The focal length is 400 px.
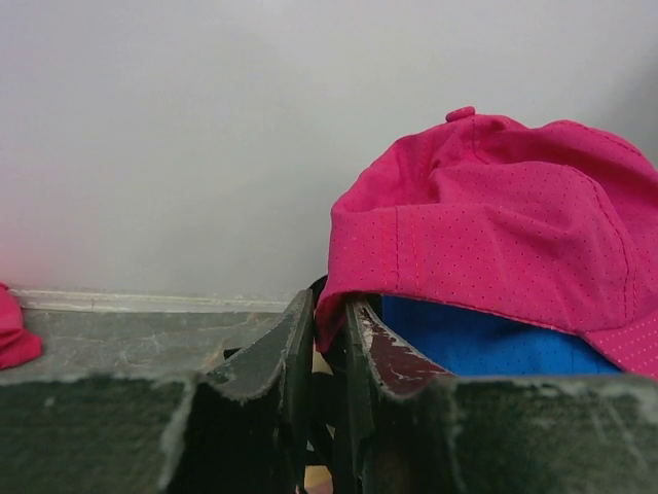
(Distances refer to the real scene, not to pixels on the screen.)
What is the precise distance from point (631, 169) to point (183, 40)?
1.184ft

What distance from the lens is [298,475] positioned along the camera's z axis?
0.078 m

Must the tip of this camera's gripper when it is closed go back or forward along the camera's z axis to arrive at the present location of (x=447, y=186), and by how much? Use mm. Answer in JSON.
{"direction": "forward", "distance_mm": 25}

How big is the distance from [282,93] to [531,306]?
0.326 metres

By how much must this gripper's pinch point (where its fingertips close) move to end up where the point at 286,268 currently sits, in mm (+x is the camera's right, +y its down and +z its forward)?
(-59, 8, 352)

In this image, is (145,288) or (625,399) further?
(145,288)

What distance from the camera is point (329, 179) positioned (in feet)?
1.456

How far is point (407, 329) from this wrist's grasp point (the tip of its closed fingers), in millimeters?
41

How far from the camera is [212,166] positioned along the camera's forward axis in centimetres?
42.5

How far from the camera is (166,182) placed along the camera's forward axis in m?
0.433

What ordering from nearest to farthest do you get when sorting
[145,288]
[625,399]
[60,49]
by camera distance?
[625,399]
[60,49]
[145,288]

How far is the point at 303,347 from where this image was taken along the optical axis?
0.306 ft

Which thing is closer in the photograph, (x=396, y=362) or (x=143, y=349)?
(x=396, y=362)

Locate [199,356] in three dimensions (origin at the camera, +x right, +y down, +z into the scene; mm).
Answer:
(-154, 126, 456)

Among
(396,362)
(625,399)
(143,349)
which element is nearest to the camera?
(625,399)

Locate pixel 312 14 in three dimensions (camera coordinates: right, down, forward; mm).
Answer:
(-21, -208, 358)

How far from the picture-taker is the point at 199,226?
46.4cm

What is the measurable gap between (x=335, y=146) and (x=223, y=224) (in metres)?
0.158

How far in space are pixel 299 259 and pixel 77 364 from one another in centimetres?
26.9

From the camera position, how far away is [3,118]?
0.390m

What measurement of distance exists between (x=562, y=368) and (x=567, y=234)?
49 mm

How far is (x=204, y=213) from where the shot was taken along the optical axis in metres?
0.455

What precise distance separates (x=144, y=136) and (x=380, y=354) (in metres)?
0.402

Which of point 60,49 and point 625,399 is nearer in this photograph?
point 625,399

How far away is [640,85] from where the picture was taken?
42.8 cm

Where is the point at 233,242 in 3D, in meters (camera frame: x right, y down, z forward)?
(-0.121, -0.005, 0.477)

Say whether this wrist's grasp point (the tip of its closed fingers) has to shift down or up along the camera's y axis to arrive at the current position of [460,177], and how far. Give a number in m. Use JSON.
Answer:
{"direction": "up", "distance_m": 0.049}
